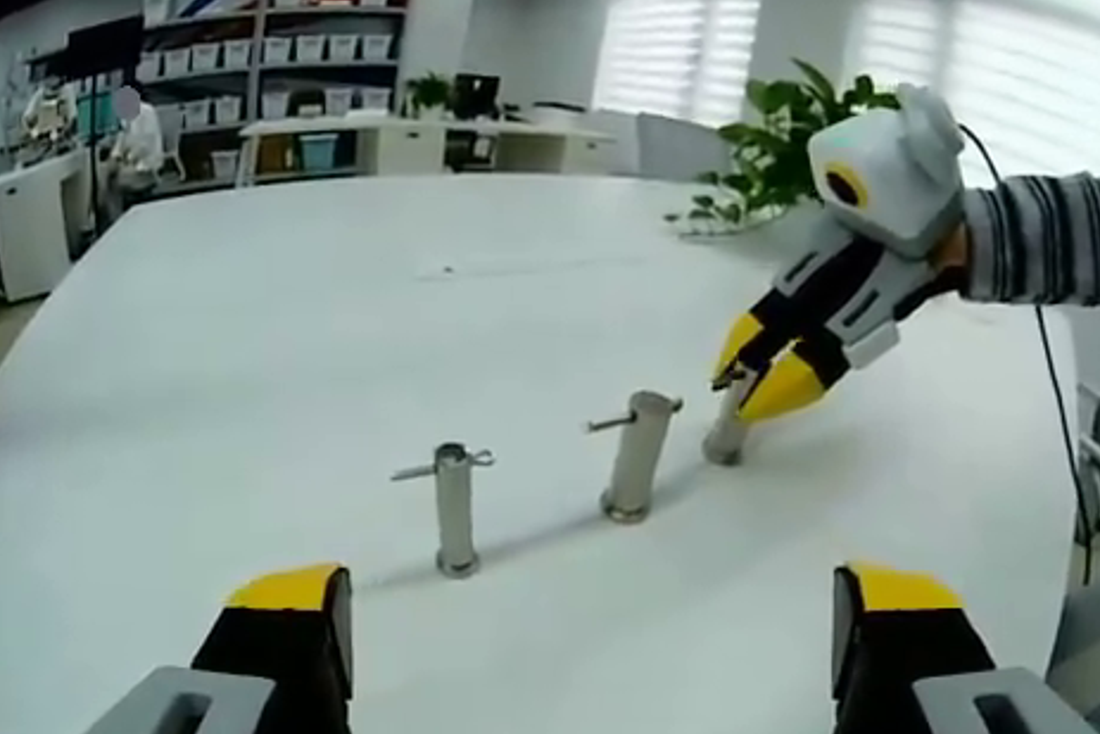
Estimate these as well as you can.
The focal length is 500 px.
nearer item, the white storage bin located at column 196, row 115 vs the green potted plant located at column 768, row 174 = the green potted plant
